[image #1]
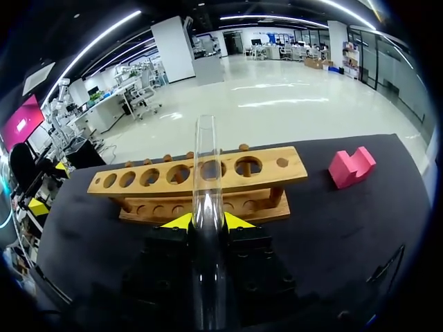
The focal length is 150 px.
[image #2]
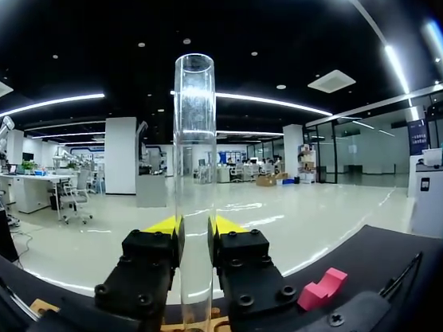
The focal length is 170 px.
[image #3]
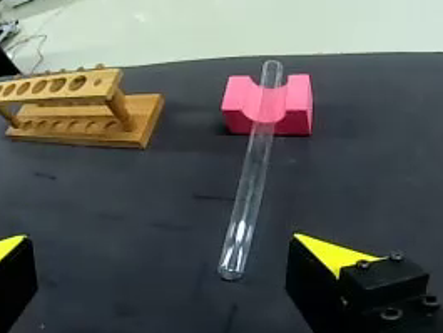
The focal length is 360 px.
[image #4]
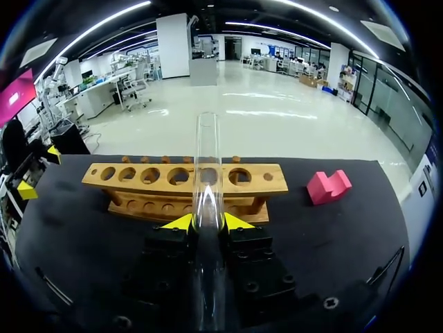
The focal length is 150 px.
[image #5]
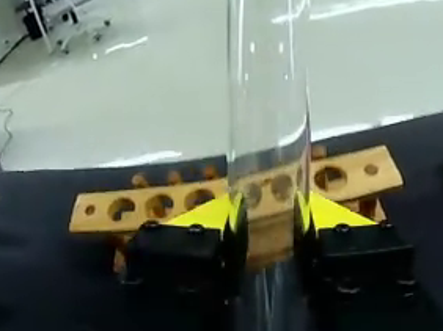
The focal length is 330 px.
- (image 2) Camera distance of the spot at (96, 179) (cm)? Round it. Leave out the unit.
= 411
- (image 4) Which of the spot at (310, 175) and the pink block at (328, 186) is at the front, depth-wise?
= pink block at (328, 186)
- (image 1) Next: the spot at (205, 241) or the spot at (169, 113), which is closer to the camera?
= spot at (205, 241)
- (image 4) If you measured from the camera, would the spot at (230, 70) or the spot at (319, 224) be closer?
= spot at (319, 224)
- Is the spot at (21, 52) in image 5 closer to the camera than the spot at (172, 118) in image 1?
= Nope
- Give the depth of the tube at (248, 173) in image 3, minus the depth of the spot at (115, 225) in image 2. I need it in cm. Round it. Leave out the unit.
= -188
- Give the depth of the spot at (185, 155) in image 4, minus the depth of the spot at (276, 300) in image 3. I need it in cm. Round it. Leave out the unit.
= 126
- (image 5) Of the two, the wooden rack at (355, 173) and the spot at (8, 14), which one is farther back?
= spot at (8, 14)
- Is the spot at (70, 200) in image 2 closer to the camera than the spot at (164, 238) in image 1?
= Nope
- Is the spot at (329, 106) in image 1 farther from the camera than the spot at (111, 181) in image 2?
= Nope
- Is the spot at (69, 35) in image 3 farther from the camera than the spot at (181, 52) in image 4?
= Nope
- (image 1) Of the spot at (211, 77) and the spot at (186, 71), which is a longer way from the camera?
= spot at (186, 71)
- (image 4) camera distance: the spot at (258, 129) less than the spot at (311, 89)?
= Yep
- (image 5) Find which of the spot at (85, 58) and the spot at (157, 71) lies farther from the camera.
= spot at (85, 58)
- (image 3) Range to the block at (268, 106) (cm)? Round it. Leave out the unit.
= 32
